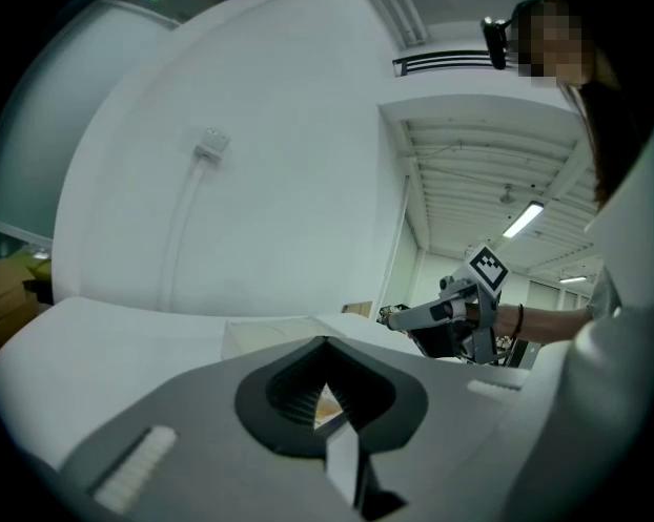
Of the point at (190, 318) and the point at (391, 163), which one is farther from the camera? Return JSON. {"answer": "point at (391, 163)"}
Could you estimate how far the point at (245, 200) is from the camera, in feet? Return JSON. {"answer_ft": 1.6}
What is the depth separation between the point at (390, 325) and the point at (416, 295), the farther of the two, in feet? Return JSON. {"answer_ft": 14.8}
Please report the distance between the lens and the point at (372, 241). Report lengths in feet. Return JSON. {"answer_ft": 4.6}
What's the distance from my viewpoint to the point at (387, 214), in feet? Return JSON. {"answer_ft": 5.2}
